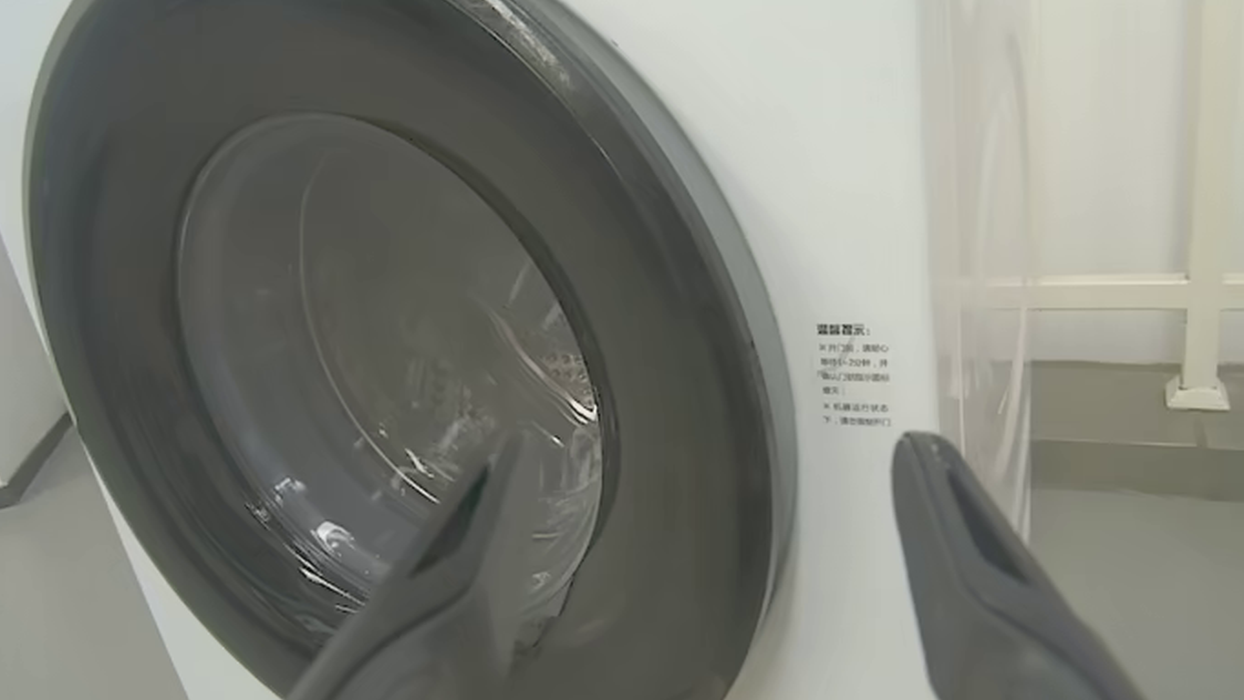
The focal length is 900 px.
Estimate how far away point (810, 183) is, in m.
0.34
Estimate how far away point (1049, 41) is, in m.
1.00
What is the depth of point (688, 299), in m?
0.33
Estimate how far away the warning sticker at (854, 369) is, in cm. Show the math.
Real span ≈ 4.4 cm
Opposite edges: (853, 321), (856, 425)
Span in pixels = √((856 - 853)² + (425 - 321)²) = 104 px
Distance = focal length × real span / span in pixels = 900 × 4.4 / 104 = 38.1 cm
